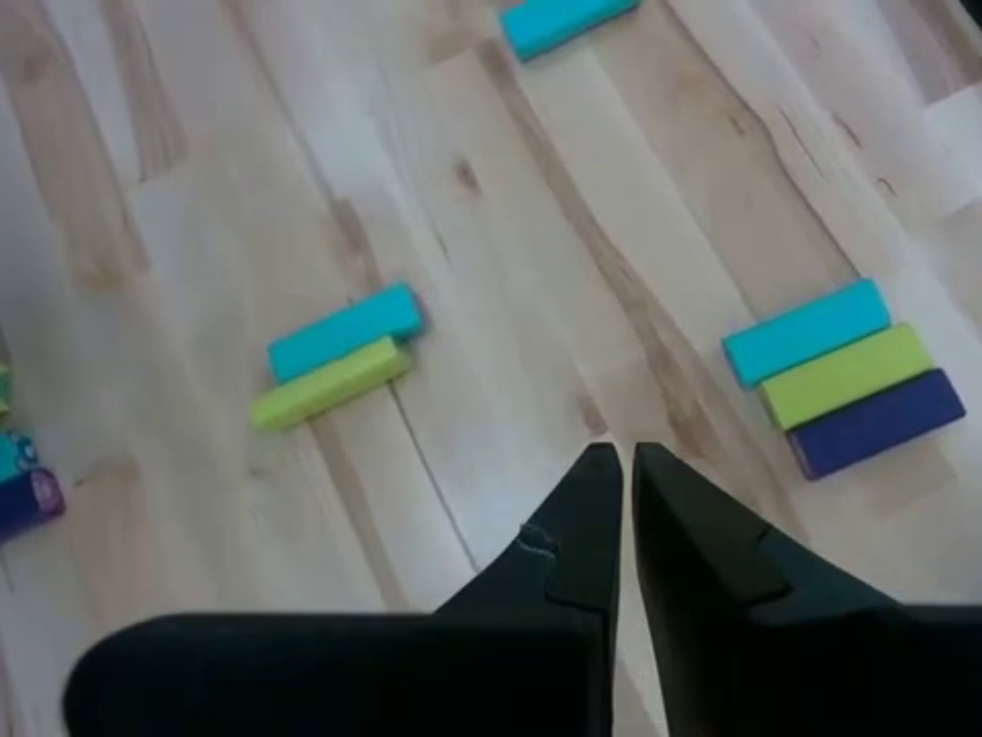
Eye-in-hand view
Query: Depth reading at the purple block near (907,410)?
Options: 30.0 centimeters | 18.5 centimeters | 7.1 centimeters | 11.4 centimeters
Result: 30.0 centimeters
Query: Depth reading at the yellow-green block near (878,361)?
Options: 112.4 centimeters | 58.6 centimeters | 30.5 centimeters | 215.9 centimeters
Result: 30.5 centimeters
Query: I need the actual distance from the purple block near (907,410) to the yellow-green block near (878,361), not the on-screen one.
Options: 2.5 centimeters | 5.1 centimeters | 10.2 centimeters
Result: 2.5 centimeters
Query: In the real world, how long is the purple block near (907,410)?
Options: 3.8 centimeters | 7.6 centimeters
Result: 7.6 centimeters
Query: Could a parallel gripper set to 0.96 centimeters close around the yellow-green block near (878,361)?
Options: Yes | No
Result: No
